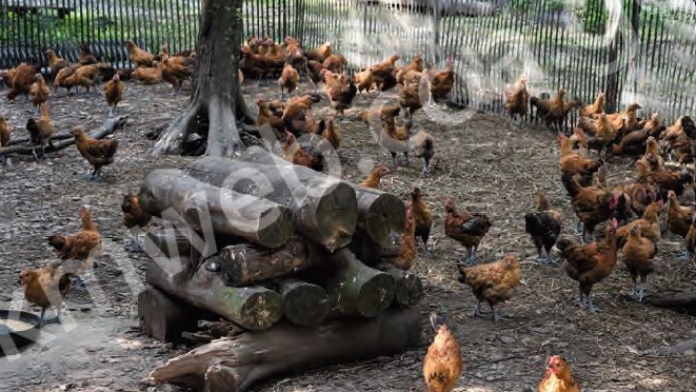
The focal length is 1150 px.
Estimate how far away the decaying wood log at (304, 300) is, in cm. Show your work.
Opposite edges: (281, 302), (330, 302)
True size ≈ 28.2 cm
Apparent size = 330 - 281 = 49 px
Depth = focal length · true size / apparent size = 1150 · 28.2 / 49 = 661.8 cm
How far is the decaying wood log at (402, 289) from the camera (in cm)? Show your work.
Opposite edges: (381, 269), (421, 299)
True size ≈ 31.4 cm
Apparent size = √((421 - 381)² + (299 - 269)²) = 50 px
Depth = focal length · true size / apparent size = 1150 · 31.4 / 50 = 722.2 cm
